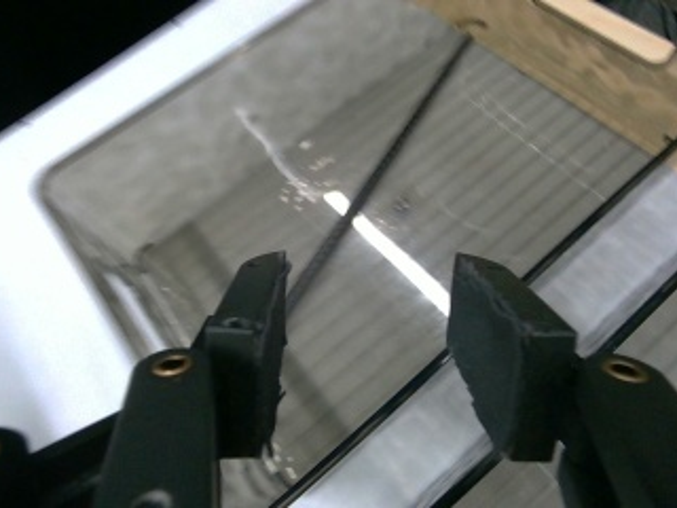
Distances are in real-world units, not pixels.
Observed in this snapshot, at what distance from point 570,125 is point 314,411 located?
7.93 inches

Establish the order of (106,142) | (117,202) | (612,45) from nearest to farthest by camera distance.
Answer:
(106,142) → (117,202) → (612,45)

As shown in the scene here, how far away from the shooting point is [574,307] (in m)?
0.212

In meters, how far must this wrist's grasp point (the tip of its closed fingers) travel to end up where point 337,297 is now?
0.116

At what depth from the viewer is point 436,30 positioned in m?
0.288

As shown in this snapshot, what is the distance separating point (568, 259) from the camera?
22.2 centimetres

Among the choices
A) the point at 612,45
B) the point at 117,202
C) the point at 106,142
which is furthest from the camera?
the point at 612,45

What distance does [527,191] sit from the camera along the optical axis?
9.43 inches

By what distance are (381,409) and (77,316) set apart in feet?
0.551

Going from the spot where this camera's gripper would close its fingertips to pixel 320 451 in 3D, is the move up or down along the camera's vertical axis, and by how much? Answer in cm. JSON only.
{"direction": "down", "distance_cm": 7.9}

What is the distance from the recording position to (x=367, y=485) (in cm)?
19.2

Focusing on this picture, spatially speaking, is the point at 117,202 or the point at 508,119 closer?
the point at 117,202

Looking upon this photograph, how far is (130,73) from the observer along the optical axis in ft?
1.031

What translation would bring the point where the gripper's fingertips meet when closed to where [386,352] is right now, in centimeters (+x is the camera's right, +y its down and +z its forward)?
(1.7, 3.9, 10.1)

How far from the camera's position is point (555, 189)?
23.8cm

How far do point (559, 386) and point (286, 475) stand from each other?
0.510 feet

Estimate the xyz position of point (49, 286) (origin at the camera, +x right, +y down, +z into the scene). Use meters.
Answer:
(-0.162, 0.018, 0.252)

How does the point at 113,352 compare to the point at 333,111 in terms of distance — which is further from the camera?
the point at 333,111

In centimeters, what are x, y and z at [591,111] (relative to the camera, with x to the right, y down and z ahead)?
(13.8, -7.8, 25.5)

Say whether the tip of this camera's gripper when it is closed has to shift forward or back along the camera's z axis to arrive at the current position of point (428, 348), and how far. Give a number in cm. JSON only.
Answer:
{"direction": "forward", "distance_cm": 9.9}

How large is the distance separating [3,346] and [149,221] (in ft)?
0.346

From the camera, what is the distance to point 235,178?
26.0 cm

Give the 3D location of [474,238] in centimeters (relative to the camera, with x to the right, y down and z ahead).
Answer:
(6.8, -0.8, 23.2)

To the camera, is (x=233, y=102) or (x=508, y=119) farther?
(x=508, y=119)

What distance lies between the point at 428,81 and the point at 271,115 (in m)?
0.099

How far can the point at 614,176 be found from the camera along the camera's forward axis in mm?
237

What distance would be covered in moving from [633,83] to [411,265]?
0.150 m
